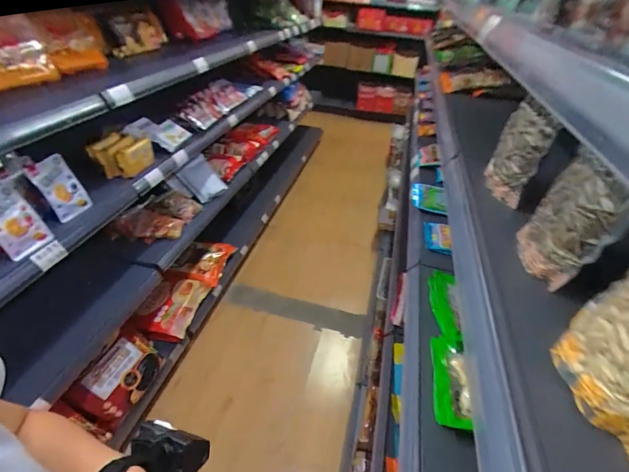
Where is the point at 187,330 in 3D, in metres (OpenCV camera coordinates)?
(-0.562, 0.421, 1.446)

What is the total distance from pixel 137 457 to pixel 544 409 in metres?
0.363

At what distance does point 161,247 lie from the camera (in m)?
1.319

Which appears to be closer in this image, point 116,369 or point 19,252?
point 19,252

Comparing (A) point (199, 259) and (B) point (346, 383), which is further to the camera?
(A) point (199, 259)

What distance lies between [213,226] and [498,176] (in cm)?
172.9

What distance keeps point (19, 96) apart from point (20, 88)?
0.044 meters

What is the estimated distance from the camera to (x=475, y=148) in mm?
1218

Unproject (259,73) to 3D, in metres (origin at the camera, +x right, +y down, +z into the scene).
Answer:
(-0.357, -1.057, 2.129)

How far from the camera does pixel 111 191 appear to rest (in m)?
1.082

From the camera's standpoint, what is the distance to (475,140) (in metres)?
1.187

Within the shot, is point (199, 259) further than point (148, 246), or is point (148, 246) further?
point (199, 259)

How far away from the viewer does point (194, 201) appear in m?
1.528

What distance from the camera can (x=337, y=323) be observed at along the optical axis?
178.9 centimetres

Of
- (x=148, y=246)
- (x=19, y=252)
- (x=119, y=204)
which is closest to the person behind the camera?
(x=19, y=252)

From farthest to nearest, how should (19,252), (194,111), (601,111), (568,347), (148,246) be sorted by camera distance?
(194,111)
(148,246)
(19,252)
(601,111)
(568,347)

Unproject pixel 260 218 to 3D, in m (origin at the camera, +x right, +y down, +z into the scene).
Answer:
(-0.358, -0.116, 2.149)

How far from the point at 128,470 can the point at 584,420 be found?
379mm

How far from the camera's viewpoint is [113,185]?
107.3 centimetres

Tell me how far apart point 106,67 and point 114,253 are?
632 millimetres

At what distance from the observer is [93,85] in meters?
0.879

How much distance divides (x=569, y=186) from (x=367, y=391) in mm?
1131

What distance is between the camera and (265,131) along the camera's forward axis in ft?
6.660
